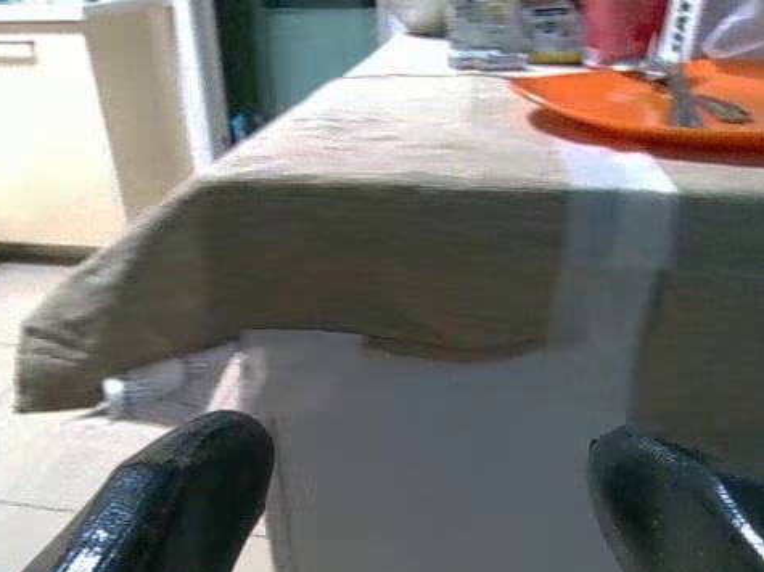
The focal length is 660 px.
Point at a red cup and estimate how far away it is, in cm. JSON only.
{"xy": [620, 24], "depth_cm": 54.5}
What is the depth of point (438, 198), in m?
0.30
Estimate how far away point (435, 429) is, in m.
0.39
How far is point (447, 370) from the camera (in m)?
0.36
